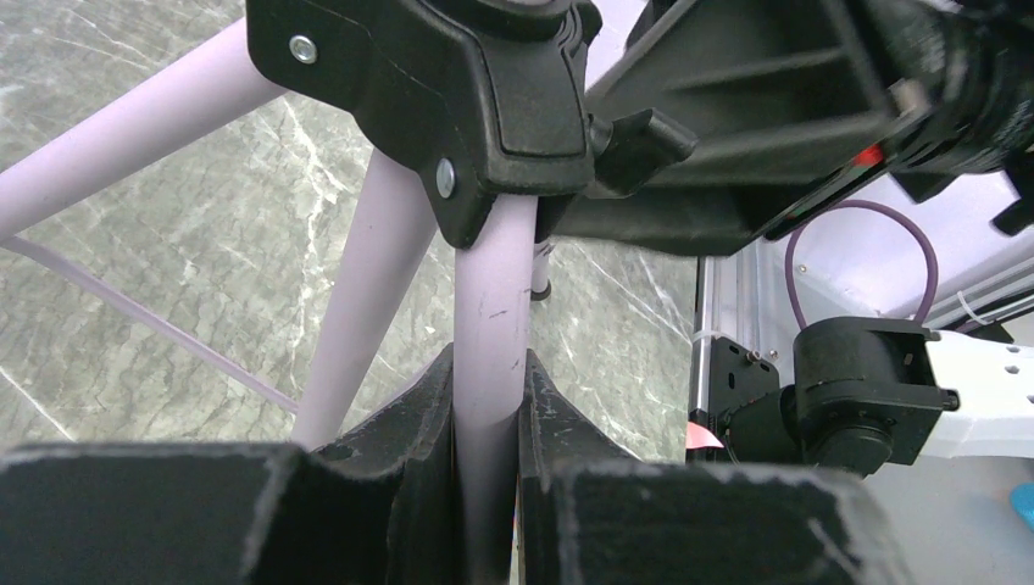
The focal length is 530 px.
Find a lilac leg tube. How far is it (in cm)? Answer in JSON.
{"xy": [493, 265], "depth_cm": 8.3}
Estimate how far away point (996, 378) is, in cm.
28.9
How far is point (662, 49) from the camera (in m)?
0.14
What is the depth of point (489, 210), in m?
0.07
